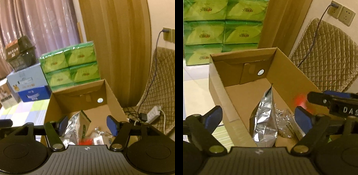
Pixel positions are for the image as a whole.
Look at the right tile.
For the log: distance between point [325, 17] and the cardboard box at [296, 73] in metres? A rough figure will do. 0.58
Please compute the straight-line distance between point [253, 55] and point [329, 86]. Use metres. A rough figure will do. 0.53
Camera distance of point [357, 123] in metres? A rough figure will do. 0.08
